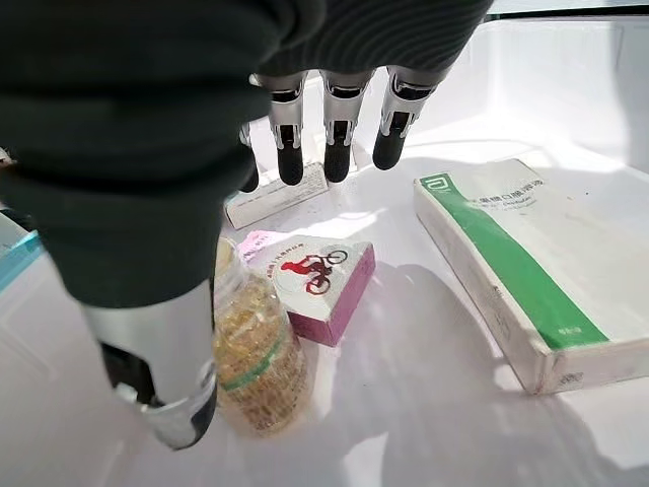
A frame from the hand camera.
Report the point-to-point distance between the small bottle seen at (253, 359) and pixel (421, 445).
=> 3.2 inches
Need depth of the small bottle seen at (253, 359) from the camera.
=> 5.5 inches
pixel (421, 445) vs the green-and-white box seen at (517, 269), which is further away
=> The green-and-white box seen at (517, 269)
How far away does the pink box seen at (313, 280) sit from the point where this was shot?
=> 7.8 inches
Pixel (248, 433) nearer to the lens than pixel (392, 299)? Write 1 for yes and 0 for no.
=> 1
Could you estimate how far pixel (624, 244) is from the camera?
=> 6.7 inches
